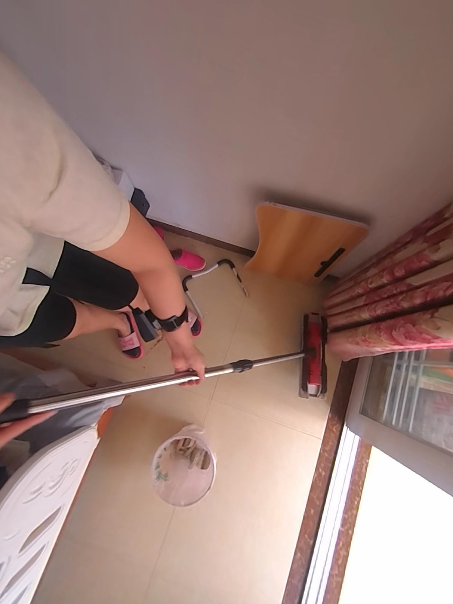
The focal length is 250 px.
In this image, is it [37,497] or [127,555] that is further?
[127,555]

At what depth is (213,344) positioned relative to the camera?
1.35m

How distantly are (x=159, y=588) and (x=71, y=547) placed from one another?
47.2cm

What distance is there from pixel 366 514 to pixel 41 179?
7.729 feet

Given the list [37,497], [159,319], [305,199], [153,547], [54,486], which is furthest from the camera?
[153,547]

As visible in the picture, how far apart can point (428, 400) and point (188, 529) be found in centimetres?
132.6

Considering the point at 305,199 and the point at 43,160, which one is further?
the point at 305,199

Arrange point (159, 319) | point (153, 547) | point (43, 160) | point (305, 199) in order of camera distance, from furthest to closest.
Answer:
point (153, 547)
point (305, 199)
point (159, 319)
point (43, 160)

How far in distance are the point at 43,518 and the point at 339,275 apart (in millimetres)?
1469

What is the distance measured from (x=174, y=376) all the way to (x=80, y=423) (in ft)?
1.54

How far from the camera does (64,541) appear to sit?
48.85 inches

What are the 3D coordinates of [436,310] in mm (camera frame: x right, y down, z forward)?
(488, 19, 578)

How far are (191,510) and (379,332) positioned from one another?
134.3 cm

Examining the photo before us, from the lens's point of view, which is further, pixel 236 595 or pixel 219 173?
pixel 236 595

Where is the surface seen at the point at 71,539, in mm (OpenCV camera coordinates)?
(-781, 1192, 1250)

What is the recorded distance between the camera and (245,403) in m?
1.28

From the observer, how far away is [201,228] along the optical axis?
1.30m

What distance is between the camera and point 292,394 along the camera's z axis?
130.0 centimetres

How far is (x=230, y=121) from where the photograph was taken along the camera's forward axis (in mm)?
835

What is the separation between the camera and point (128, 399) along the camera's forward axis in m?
1.31

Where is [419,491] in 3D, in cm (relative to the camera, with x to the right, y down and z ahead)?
(127.8, 125.5, 164.9)

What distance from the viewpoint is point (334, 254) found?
1.03 metres

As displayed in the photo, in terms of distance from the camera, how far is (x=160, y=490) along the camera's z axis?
985 mm
